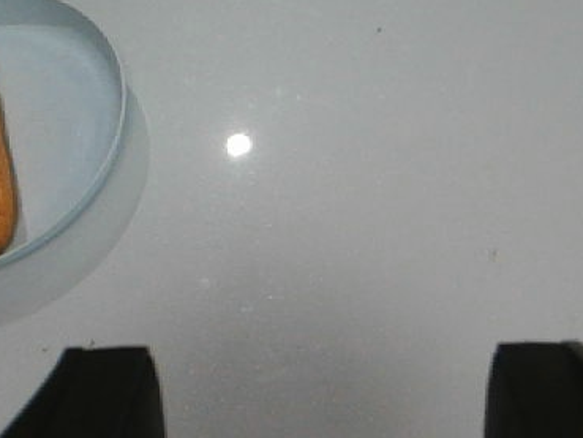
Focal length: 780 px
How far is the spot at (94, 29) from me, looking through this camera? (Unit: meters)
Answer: 0.45 m.
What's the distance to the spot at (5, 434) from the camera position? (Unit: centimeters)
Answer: 9 cm.
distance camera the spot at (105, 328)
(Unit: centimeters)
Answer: 39 cm.
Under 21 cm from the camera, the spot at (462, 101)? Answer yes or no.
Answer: No.
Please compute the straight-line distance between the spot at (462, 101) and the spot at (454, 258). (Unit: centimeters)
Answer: 9 cm.
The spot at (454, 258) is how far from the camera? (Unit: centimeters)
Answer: 38 cm.
